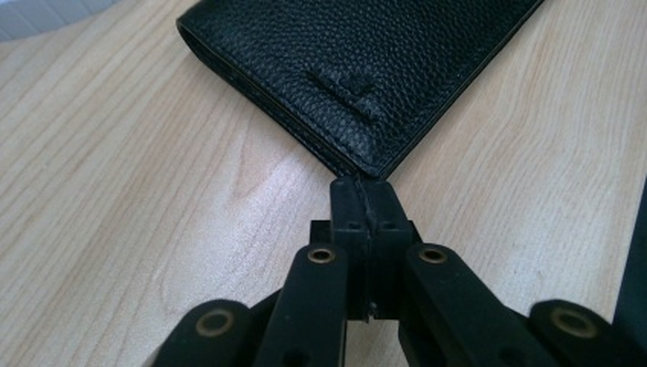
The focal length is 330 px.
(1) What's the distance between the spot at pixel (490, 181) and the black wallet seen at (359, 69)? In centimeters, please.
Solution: 6.2 cm
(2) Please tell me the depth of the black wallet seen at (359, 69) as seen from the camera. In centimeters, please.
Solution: 11.4 cm
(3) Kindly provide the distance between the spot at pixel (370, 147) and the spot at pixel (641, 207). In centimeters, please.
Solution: 10.3 cm
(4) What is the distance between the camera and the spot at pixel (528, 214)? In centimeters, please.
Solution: 11.7 cm
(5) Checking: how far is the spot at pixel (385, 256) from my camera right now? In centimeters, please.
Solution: 7.5 cm
